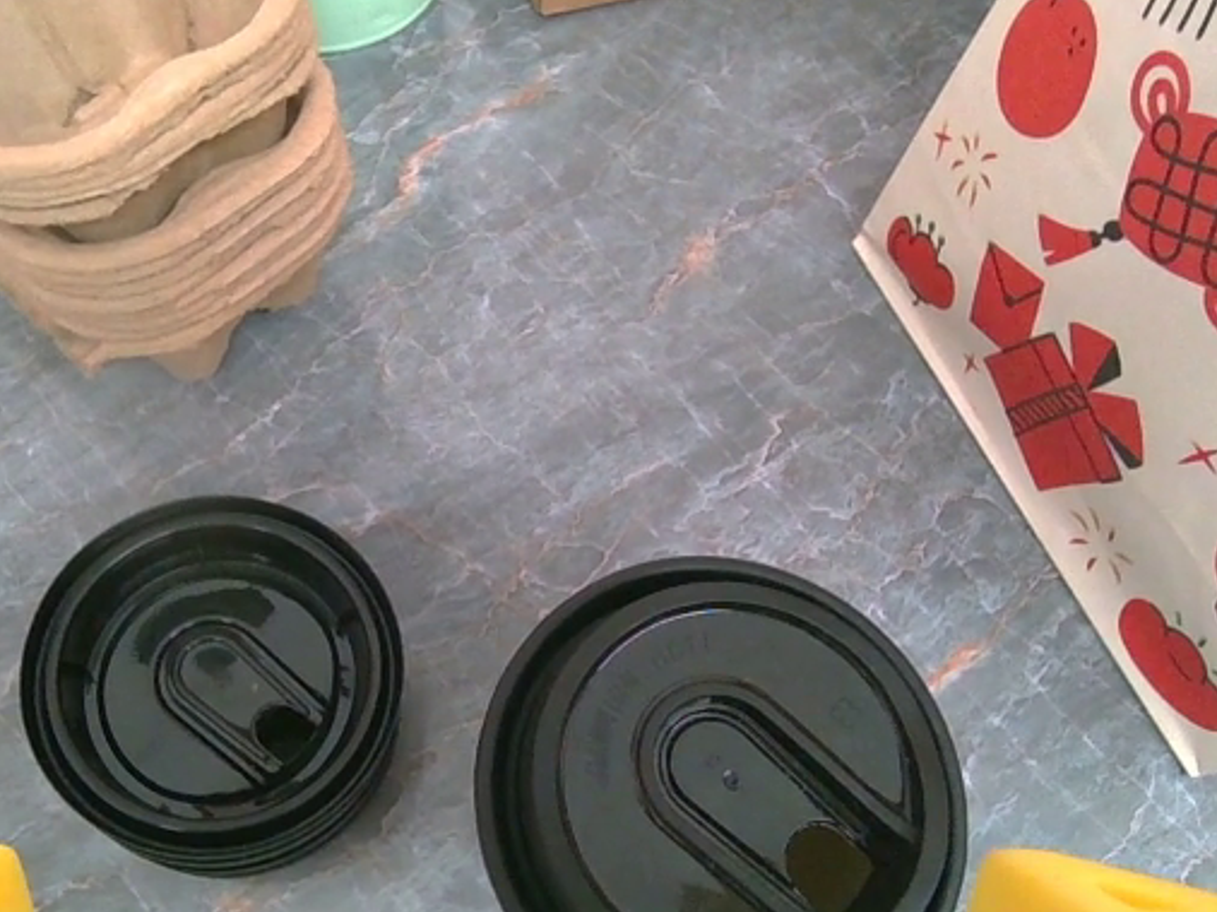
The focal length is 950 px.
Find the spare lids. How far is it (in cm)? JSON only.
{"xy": [212, 682], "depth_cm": 24.2}
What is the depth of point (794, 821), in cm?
16.1
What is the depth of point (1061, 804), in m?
0.277
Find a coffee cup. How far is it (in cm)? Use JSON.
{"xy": [720, 802], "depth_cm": 16.2}
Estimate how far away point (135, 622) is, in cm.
24.5
